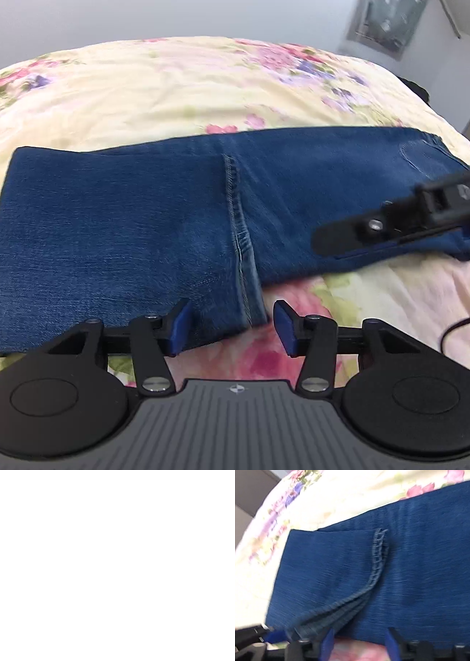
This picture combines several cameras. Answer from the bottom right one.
Input: So how far away from us is point <326, 572> in this picture in centimetres? Reply in plain English.
Output: Its depth is about 28.7 cm.
Input: Point <373, 635> or point <245, 588>: which one is nearer the camera? Reply in plain English.
Output: Point <373, 635>.
Input: Say the depth of point <341, 522>. Give it in centimetres. Reply in plain English.
Output: About 33.3 cm.
Input: Order point <373, 649> and point <281, 583> by distance to the camera: which is closest? Reply in plain English.
Output: Point <373, 649> is closer to the camera.
Input: Would point <455, 557> be more than 13 cm from the camera in this shot? (yes/no)
Output: Yes
Input: Please estimate how far point <455, 557> lies from point <245, 588>. Give it in centimetres. Reply in plain English.
Output: 54.5 cm
